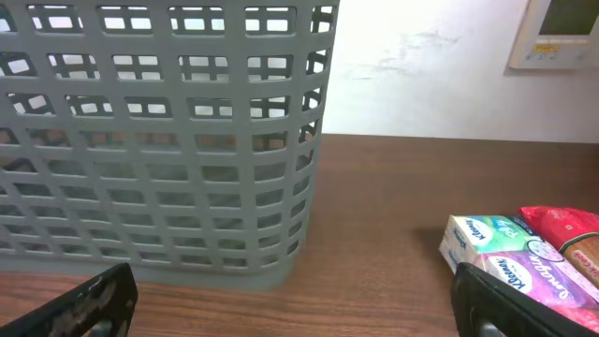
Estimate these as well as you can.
> From the camera, how far is the tissue pack near 505,248?
A) 262 mm B) 75 mm C) 172 mm D) 114 mm
A
> camera to point 251,38 distance pls
A) 150 mm B) 313 mm
A
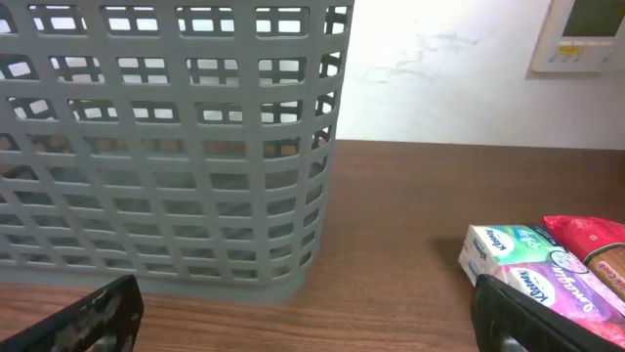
> From the camera, how far is the tissue pack near 508,248?
A) 541 mm B) 138 mm C) 274 mm
C
> camera to point 130,124 distance pls
A) 178 mm B) 127 mm
A
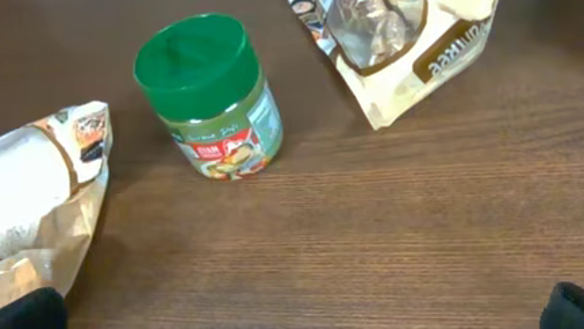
> From the camera, how far is the green-lidded jar near 204,95?
A) 402 mm B) 232 mm C) 1200 mm D) 694 mm
B
> camera to the brown paper bag near 7,217 distance pls
A) 423 mm B) 280 mm
B
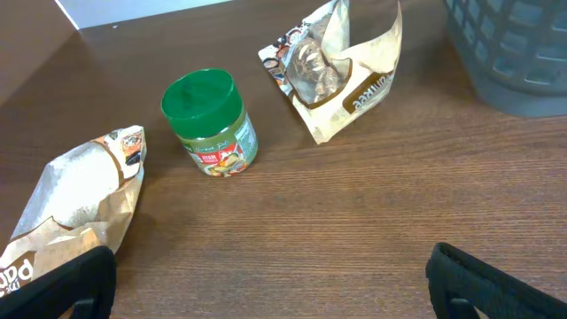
> From the camera, how far is point 498,198?
A) 443 mm B) 223 mm
B
> camera to the green-lidded jar near 209,122 distance pls
A) 495 mm B) 232 mm
B
